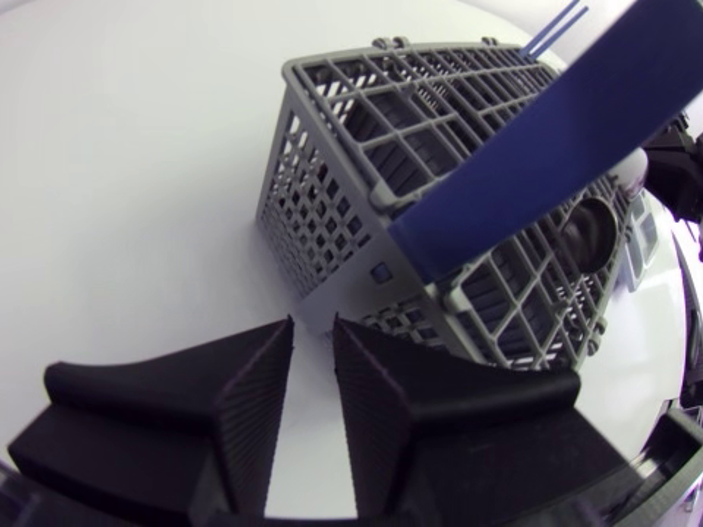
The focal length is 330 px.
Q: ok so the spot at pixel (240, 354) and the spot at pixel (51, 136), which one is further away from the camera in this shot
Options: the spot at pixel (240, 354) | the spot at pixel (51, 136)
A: the spot at pixel (51, 136)
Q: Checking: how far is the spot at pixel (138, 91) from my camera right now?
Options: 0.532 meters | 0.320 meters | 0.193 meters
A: 0.193 meters
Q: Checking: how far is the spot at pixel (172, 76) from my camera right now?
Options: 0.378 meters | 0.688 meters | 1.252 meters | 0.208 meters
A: 0.208 meters
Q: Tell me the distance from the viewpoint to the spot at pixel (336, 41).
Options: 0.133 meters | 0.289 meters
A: 0.289 meters
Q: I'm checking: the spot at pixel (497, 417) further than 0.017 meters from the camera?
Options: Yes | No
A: Yes
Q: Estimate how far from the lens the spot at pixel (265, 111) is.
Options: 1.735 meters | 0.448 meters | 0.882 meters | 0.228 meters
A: 0.228 meters
